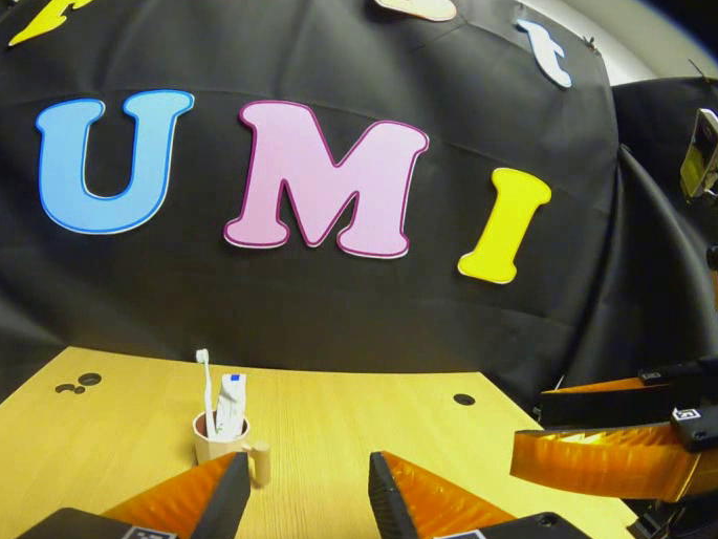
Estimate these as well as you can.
The distance between the camera and the spot at pixel (560, 326) comes out to 88.6 cm.
A straight line from the spot at pixel (152, 92) to the spot at pixel (376, 465) would be 67.1 cm long.
The segment joining the spot at pixel (560, 326) and the spot at pixel (340, 384) has a length of 69.3 cm.
In terms of distance to the camera, between the spot at pixel (252, 265) and the spot at pixel (340, 384) the larger belongs to the spot at pixel (340, 384).
The camera is separated from the spot at pixel (455, 436) by 57.7 cm.
Of the spot at pixel (152, 92) and the spot at pixel (376, 465), the one farther from the camera is the spot at pixel (152, 92).
